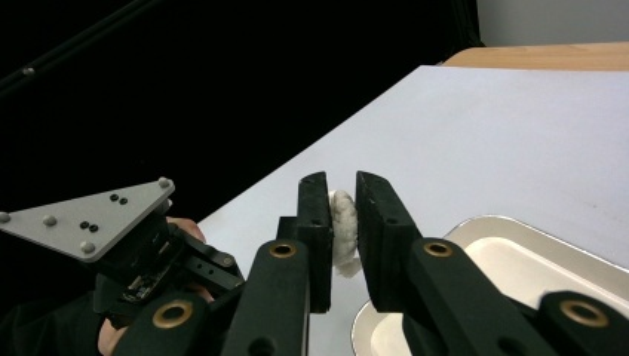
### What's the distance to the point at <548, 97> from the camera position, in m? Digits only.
0.345

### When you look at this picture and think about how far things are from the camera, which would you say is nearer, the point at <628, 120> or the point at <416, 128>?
point at <628, 120>

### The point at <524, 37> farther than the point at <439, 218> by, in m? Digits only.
0.723

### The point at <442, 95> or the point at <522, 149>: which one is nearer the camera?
point at <522, 149>

